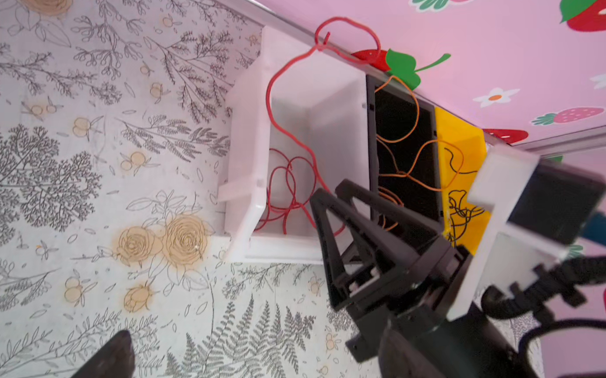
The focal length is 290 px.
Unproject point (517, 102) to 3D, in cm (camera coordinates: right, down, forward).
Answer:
(38.0, -14.9, 59.3)

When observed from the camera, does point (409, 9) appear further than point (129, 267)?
Yes

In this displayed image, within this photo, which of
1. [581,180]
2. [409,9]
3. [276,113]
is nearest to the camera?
[581,180]

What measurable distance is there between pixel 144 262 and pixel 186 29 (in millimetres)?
211

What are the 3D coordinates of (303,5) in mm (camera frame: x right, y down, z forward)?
(-2, -215, 363)

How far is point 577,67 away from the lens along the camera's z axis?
19.66 inches

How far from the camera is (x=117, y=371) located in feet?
0.250

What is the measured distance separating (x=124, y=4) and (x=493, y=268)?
0.334m

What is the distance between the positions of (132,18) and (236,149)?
14.6 cm

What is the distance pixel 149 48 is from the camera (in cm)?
24.7

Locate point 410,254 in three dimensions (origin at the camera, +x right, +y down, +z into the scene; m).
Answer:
(0.063, 0.037, 0.192)

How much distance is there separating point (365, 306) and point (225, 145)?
0.597 feet

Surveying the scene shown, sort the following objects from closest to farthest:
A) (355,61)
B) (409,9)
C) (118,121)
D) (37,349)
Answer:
(37,349) < (118,121) < (409,9) < (355,61)

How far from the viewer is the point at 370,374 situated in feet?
1.211

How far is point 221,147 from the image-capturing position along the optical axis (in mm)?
281

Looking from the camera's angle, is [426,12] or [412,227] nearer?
[412,227]

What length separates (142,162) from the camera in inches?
9.17

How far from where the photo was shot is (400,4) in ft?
1.222

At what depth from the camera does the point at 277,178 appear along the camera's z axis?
318 mm

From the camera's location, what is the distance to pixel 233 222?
248 millimetres

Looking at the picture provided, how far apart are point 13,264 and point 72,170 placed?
6.9 cm

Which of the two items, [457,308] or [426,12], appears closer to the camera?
[457,308]

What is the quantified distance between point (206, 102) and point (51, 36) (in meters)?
0.131
